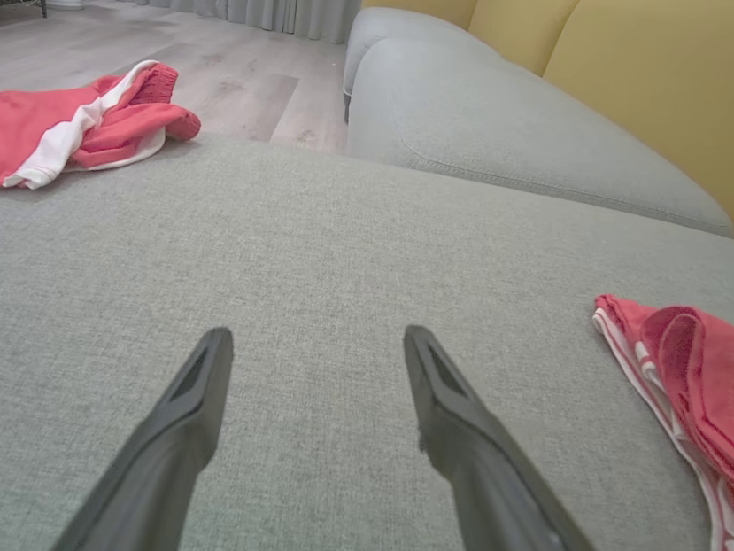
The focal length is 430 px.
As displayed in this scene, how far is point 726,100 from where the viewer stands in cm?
84.0

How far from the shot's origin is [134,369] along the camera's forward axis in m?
0.168

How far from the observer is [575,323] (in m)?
0.258

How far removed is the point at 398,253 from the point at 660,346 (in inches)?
5.59

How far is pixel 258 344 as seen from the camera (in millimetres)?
193

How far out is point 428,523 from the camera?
15.3cm

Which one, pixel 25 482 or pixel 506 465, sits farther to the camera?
pixel 25 482

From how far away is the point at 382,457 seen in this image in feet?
0.547

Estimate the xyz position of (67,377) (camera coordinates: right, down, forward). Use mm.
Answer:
(-120, 41, 158)

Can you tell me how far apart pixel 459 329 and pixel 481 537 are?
16.8 cm

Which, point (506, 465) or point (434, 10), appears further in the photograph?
point (434, 10)

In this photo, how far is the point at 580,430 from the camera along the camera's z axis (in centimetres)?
20.0

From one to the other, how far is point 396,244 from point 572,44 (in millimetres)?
1465

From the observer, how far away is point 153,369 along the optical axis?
170 millimetres

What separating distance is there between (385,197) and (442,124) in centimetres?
38.9

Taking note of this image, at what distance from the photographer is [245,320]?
20.3 cm

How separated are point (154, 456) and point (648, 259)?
0.386 metres

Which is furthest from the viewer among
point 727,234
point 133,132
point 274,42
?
point 274,42

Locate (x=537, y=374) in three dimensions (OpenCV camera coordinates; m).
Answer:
(0.083, 0.049, 0.220)

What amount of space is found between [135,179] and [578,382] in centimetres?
30.0

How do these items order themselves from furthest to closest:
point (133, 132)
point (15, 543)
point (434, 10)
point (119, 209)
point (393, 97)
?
1. point (434, 10)
2. point (393, 97)
3. point (133, 132)
4. point (119, 209)
5. point (15, 543)

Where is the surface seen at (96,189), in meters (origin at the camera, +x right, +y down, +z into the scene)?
(-0.178, -0.058, 0.269)

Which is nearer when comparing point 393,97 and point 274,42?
point 393,97
